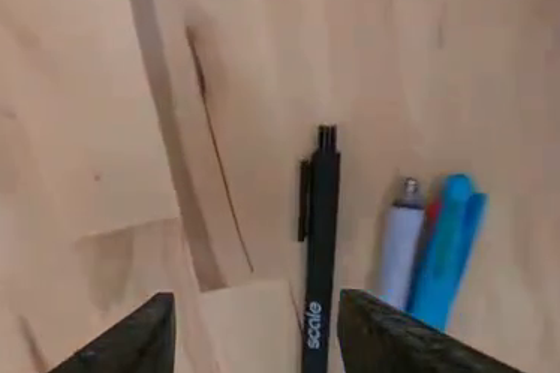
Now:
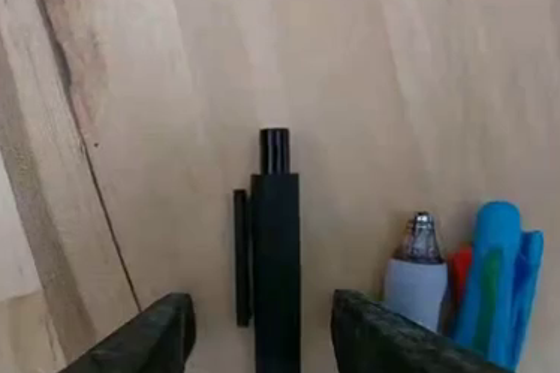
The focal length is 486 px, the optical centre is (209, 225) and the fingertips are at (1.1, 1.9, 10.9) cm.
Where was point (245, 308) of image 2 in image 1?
[303, 230]
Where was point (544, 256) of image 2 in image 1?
[485, 208]
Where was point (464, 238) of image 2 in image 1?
[436, 194]
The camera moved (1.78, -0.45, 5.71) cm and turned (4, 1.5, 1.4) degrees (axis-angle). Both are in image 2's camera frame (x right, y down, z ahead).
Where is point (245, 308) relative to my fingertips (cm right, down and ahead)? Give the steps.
Match in image 1: (303, 230)
Lens distortion: small
Corrected for the turn = (303, 230) rotated by (-4, -1.5, -1.4) degrees = (291, 262)
Parallax in x = 291 - 245 = 46 px
Pixels from centre = 291 - 209 = 82 px
Depth = (focal length * move right - pixels from centre * move ahead) / parallax = (486 * 1.78 - 82 * 5.71) / 46 = (865.08 - 468.22) / 46 = 396.86 / 46 = 8.6 cm
Right of the camera = (x - centre x) * depth / focal length = (245 - 209) * 8.6 / 486 = 0.6 cm
Down from the camera = (y - centre y) * depth / focal length = (308 - 225) * 8.6 / 486 = 1.5 cm
Offset = (right, down, depth) - fingertips = (0.6, 1.5, 8.6) - (1.1, 1.9, 10.9) = (-0.5, -0.4, -2.3) cm
Between the fingers? maybe
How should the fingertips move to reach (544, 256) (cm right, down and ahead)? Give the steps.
Match in image 1: (485, 208)
Lens distortion: small
Corrected for the turn = (485, 208) rotated by (-4, -1.5, -1.4) degrees = (468, 235)
Parallax in x = 468 - 544 = -76 px
Pixels from centre = 468 - 209 = 259 px
Depth = (focal length * move right - pixels from centre * move ahead) / parallax = (486 * 1.78 - 259 * 5.71) / (-76) = (865.08 - 1478.89) / (-76) = -613.81 / (-76) = 8.1 cm
Right of the camera = (x - centre x) * depth / focal length = (544 - 209) * 8.1 / 486 = 5.6 cm
Down from the camera = (y - centre y) * depth / focal length = (256 - 225) * 8.1 / 486 = 0.5 cm
Offset = (right, down, depth) - fingertips = (5.6, 0.5, 8.1) - (1.1, 1.9, 10.9) = (4.5, -1.4, -2.8) cm
Between the fingers? no
